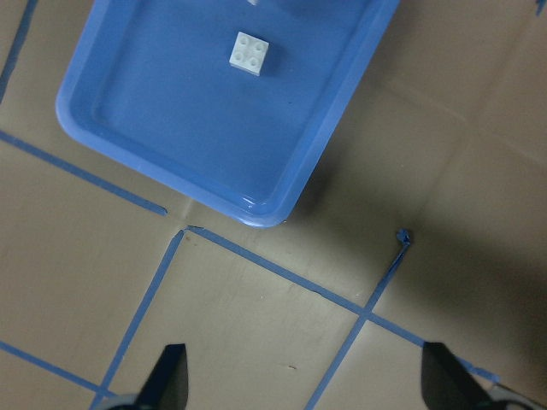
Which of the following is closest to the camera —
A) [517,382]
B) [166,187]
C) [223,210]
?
[223,210]

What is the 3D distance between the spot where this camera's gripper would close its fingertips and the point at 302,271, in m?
0.305

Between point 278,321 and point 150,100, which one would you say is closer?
point 150,100

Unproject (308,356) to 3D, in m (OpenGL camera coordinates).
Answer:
(0.041, -0.183, -0.483)

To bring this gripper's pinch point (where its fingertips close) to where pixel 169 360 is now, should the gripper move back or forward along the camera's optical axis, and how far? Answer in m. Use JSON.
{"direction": "back", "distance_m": 0.030}

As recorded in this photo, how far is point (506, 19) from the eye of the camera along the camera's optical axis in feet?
1.374

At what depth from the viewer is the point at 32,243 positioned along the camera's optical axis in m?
0.457

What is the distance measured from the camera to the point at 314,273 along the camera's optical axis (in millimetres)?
465

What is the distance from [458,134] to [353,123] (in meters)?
0.118

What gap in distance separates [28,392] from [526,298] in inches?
24.36

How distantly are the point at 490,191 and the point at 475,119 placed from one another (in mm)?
84

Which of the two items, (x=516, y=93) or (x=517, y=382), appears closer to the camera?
(x=516, y=93)

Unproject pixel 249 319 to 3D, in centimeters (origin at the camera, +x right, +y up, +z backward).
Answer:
(-3.2, -13.5, -47.4)

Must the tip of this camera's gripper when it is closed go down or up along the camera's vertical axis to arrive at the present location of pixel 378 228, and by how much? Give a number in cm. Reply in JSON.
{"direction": "up", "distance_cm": 3.2}

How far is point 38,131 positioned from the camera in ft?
1.429

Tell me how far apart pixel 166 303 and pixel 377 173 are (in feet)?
0.948

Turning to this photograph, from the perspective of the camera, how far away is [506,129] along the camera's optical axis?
0.439 meters

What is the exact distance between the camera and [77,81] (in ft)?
1.301

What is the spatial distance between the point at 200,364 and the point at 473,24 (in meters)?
0.495

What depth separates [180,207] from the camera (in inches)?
17.76

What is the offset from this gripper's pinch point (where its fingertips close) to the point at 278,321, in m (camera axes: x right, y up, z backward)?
(-0.009, -0.080, -0.315)

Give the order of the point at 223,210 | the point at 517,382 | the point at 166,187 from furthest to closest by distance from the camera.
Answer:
the point at 517,382 → the point at 166,187 → the point at 223,210

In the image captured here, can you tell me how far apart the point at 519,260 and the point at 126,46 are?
1.650 ft

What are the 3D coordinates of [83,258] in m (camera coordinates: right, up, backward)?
(-0.224, -0.060, -0.461)

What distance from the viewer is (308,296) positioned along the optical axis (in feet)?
1.542

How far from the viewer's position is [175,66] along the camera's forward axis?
42.4cm
